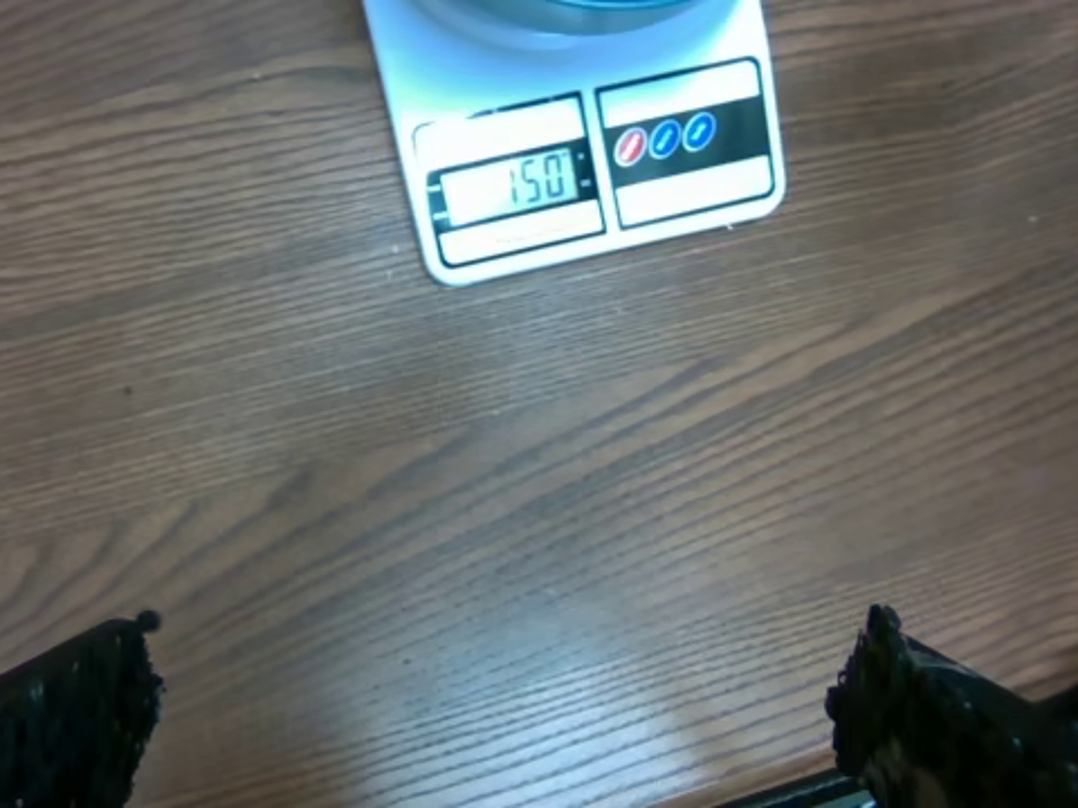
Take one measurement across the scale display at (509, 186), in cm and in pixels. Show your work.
Physical span: about 5.3 cm
Endpoints: (445, 201), (574, 171)
Span in pixels = sqrt((574 - 445)^2 + (201 - 171)^2) = 132 px
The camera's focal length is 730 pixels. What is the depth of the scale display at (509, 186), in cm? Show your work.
Distance = focal length * physical span / span in pixels = 730 * 5.3 / 132 = 29.3 cm
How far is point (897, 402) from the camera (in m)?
0.332
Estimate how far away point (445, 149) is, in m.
0.284
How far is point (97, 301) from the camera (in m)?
0.295
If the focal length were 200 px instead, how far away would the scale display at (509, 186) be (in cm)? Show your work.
Distance = focal length * physical span / span in pixels = 200 * 5.3 / 132 = 8.0 cm
